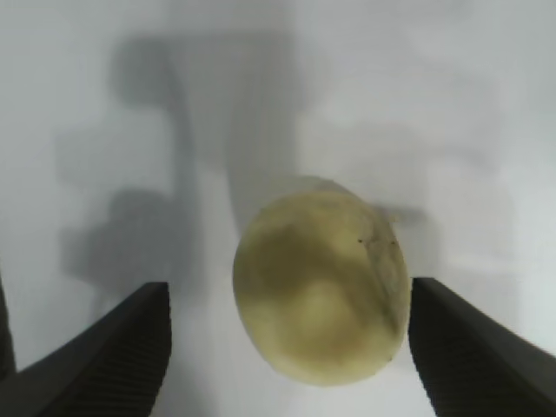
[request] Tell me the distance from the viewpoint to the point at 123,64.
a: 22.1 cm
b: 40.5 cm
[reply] a
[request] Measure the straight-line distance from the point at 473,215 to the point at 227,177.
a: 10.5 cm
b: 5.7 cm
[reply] a
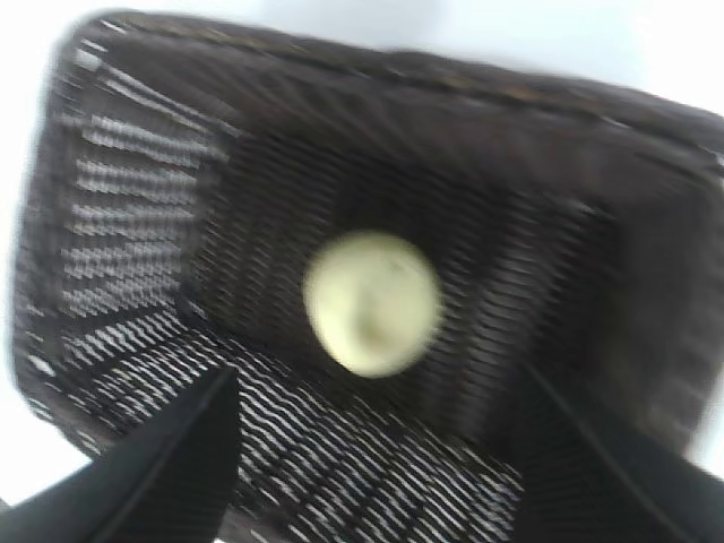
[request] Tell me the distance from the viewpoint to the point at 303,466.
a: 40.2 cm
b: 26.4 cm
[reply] b
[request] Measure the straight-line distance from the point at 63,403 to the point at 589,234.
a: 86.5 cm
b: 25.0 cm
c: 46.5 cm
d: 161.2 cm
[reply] b
